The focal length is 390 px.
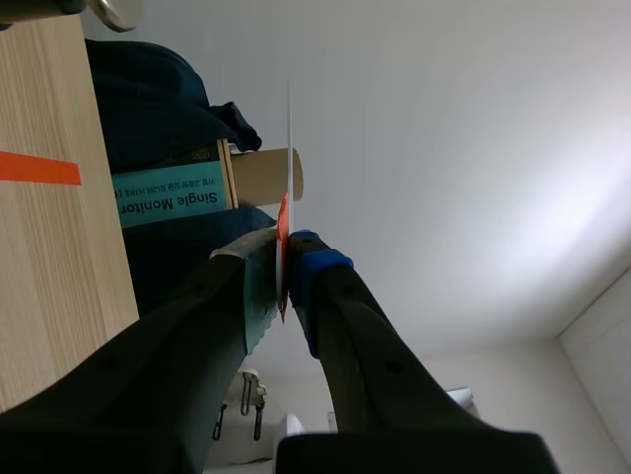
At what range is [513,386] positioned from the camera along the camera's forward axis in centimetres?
224.3

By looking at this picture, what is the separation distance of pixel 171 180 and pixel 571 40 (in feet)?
3.068

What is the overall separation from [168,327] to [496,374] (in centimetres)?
259.5

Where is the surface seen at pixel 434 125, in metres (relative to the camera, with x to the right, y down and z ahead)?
(0.297, -0.286, 1.013)

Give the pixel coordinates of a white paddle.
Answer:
(288, 138)

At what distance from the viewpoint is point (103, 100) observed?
0.433 m

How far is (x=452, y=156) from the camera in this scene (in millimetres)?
1102

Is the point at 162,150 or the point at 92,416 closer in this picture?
the point at 92,416

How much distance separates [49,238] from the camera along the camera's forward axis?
11.40 inches

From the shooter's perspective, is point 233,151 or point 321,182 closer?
point 233,151

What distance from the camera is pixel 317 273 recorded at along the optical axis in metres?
0.101

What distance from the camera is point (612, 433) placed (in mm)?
2019

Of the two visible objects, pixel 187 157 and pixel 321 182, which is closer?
pixel 187 157

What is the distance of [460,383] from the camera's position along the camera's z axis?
7.501 feet

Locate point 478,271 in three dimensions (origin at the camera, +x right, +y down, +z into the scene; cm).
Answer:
(66.2, 15.3, 162.0)

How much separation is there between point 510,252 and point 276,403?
5.339 feet

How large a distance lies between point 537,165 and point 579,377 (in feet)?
5.531

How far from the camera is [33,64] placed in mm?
300
